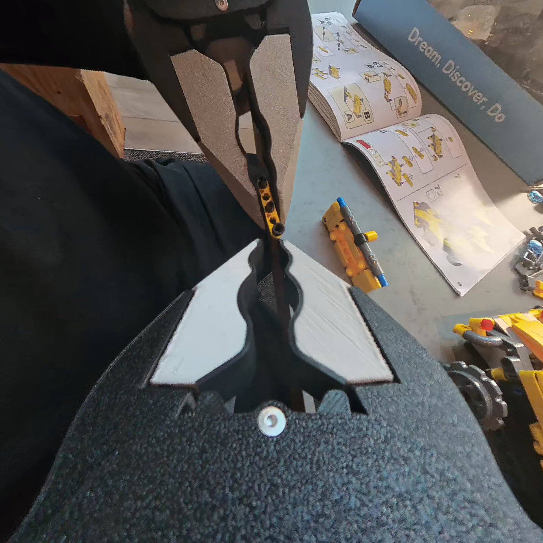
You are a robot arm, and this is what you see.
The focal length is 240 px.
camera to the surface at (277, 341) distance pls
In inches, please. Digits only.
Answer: 6.8
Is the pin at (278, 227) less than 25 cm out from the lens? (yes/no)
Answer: yes
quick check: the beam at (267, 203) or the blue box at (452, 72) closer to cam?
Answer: beam
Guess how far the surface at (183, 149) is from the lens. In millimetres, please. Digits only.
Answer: 1019
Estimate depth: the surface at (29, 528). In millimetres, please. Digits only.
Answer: 42
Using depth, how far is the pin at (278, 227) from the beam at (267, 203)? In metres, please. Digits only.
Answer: 0.018
